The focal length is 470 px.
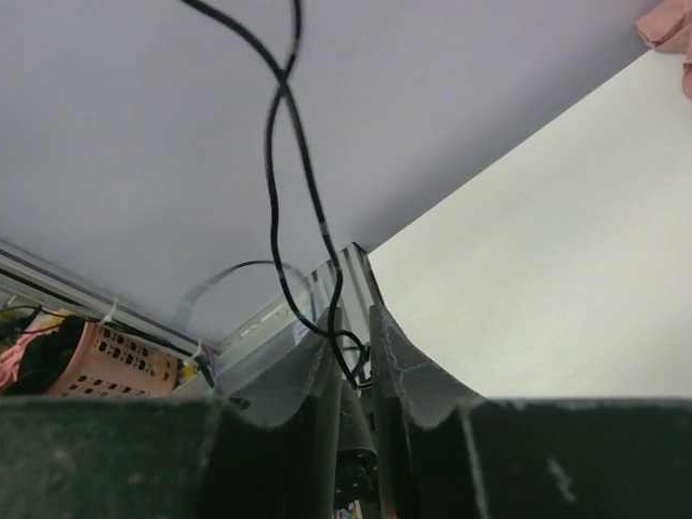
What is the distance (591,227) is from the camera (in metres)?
0.450

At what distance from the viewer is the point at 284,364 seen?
3.78 inches

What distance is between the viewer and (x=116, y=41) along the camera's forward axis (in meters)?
0.443

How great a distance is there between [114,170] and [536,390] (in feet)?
1.619

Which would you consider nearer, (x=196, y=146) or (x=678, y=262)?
(x=678, y=262)

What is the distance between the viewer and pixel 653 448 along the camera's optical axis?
0.031 metres

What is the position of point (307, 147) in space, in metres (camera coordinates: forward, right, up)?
(0.559, -0.045, 0.133)

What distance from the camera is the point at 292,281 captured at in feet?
2.297

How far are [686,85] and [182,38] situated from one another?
0.495 meters

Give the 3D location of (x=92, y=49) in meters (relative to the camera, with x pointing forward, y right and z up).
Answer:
(0.443, -0.238, 0.198)

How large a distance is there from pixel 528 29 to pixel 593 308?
12.62 inches

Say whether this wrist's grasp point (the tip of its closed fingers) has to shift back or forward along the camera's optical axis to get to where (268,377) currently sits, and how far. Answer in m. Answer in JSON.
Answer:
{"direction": "back", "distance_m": 0.060}

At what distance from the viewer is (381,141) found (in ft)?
1.881

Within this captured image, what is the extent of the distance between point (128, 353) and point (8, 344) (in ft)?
0.614

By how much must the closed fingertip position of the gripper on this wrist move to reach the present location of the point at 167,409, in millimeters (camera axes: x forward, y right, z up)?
(-115, -16, 6)

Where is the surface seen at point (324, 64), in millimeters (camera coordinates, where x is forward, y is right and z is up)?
(497, -22, 207)

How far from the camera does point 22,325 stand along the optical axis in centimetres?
72.1

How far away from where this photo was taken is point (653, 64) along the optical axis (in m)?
0.499

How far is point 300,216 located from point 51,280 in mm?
317

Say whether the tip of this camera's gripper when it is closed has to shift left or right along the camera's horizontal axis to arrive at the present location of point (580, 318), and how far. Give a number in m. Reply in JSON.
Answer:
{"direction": "right", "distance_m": 0.209}

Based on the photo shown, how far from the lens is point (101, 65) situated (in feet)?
1.487

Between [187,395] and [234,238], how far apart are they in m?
0.274

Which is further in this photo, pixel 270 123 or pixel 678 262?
pixel 270 123

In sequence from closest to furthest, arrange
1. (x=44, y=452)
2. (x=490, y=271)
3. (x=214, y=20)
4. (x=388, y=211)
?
(x=44, y=452) → (x=214, y=20) → (x=490, y=271) → (x=388, y=211)

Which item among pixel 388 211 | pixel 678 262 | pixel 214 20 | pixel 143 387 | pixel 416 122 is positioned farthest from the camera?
pixel 143 387

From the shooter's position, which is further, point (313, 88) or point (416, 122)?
point (416, 122)

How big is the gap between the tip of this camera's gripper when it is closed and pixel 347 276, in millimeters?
490
